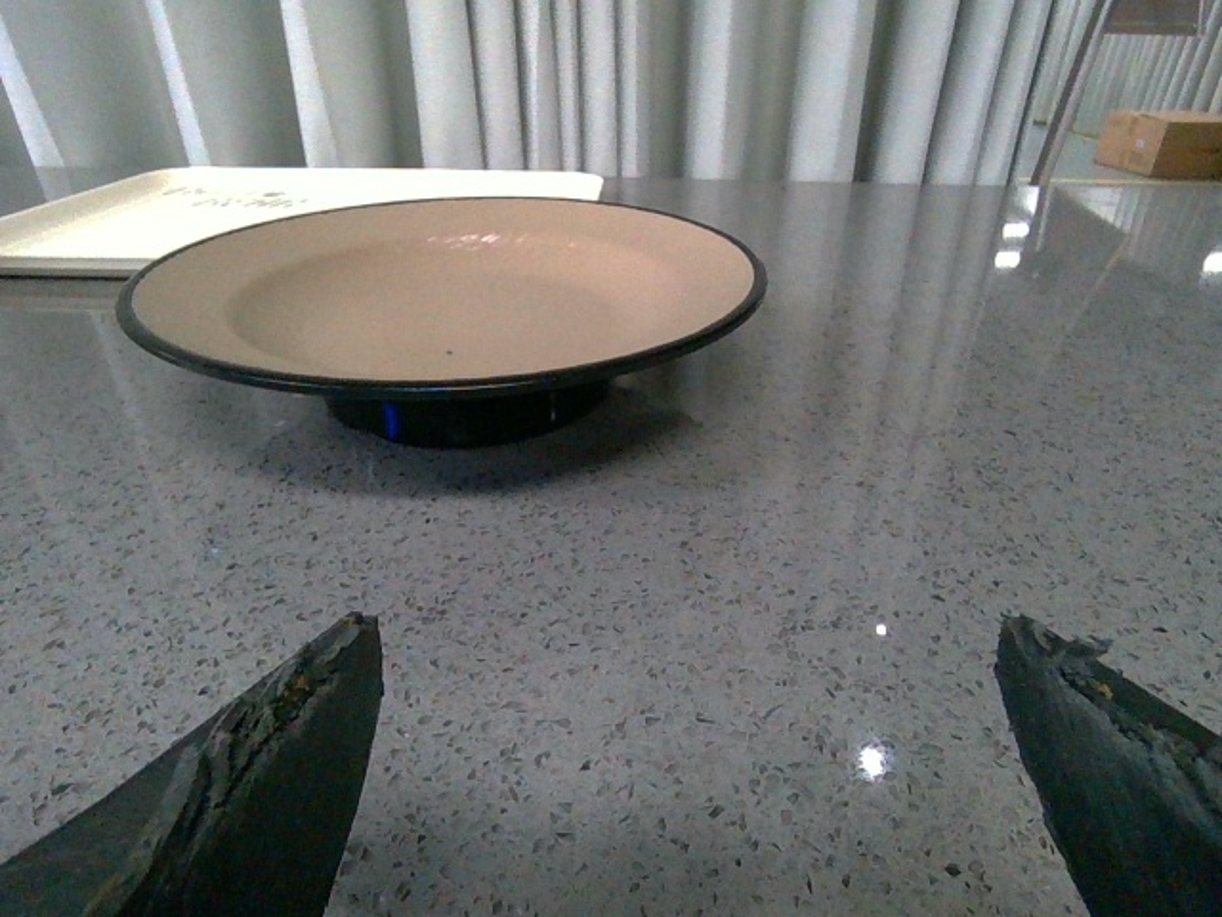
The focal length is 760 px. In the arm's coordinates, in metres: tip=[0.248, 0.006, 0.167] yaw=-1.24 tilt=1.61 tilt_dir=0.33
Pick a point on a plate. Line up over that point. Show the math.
Plate: at (405, 304)
Spot straight below the gripper: (668, 895)
Offset right in the image ≈ -0.097 m
Offset up in the image ≈ 0.244 m
Image right, in the arm's axes = (cos(yaw), sin(yaw)) = (cos(-1.24), sin(-1.24)) = (0.325, -0.946)
Image up, in the arm's axes = (-sin(yaw), cos(yaw)) = (0.946, 0.325)
Move = offset right · image right + offset up · image up = -0.097 · (0.325, -0.946) + 0.244 · (0.946, 0.325) = (0.199, 0.171) m
New position = tip + move = (0.248, 0.006) + (0.199, 0.171) = (0.447, 0.177) m
Length of the move = √(0.199² + 0.171²) = 0.262 m
Already lined up (within 0.02 m)? 0.262 ≥ 0.02, so no
